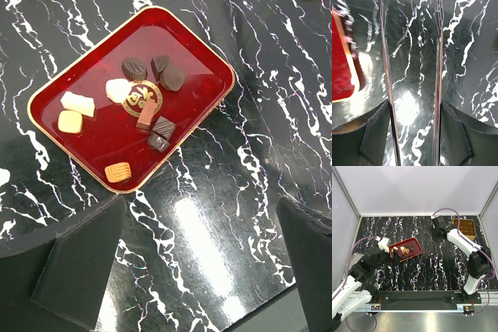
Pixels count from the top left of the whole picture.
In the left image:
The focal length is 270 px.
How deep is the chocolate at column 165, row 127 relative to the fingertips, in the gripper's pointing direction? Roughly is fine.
Close to 0.18 metres.
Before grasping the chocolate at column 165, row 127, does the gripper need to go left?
yes
